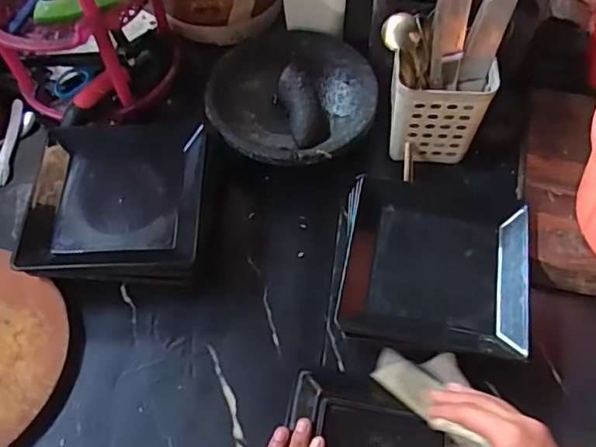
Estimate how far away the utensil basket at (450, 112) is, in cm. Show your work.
Edges: (396, 50), (396, 160)
Real size: about 13.3 cm
Apparent size = 160 - 50 = 110 px
Focal length: about 550 px
Distance from the camera = focal length * real size / apparent size = 550 * 13.3 / 110 = 66.5 cm
